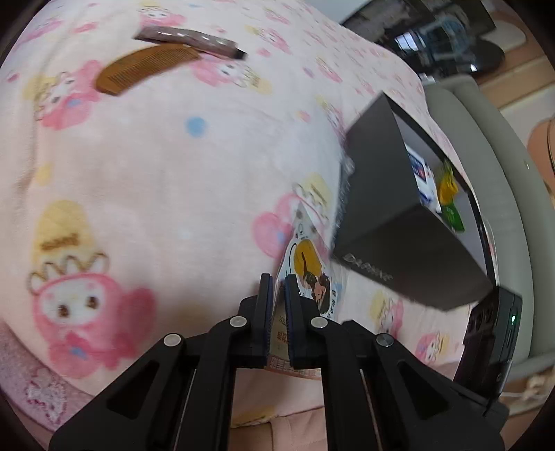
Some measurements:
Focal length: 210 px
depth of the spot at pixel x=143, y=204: 0.107m.
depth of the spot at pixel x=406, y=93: 0.646m.
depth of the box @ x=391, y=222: 0.147m.
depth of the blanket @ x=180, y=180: 0.124m.
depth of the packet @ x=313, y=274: 0.171m.
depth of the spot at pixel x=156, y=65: 0.131m.
